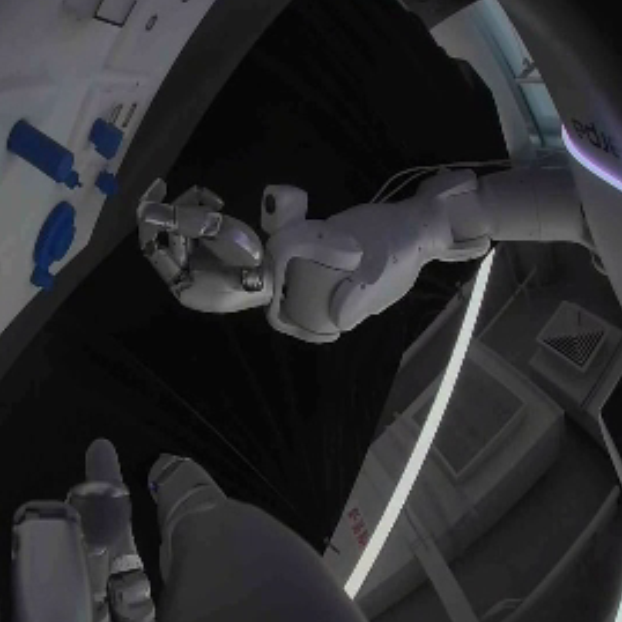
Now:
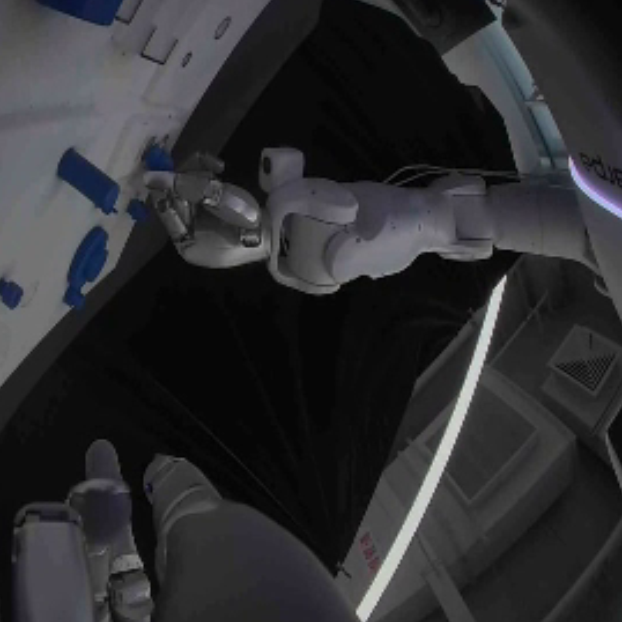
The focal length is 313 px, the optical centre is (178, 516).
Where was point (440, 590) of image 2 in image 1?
[428, 563]
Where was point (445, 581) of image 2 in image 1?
[433, 554]
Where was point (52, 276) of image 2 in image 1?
[14, 257]
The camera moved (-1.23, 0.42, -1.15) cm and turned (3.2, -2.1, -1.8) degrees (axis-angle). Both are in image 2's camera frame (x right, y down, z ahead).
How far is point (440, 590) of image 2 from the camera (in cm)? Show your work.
Match in image 1: (428, 563)
Lens distortion: too large to triangulate
Depth ≈ 148.6 cm
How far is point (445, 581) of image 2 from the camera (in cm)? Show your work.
Match in image 1: (433, 554)
Lens distortion: too large to triangulate
Depth ≈ 148.5 cm
